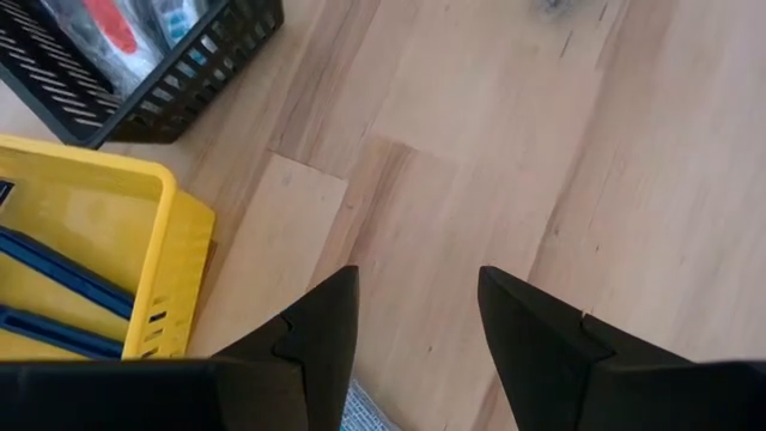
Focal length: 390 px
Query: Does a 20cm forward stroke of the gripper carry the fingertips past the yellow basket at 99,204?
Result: Yes
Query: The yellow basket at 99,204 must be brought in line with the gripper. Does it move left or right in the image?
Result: Right
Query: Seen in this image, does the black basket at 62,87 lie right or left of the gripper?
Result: Left
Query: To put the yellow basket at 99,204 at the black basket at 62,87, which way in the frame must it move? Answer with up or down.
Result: Up
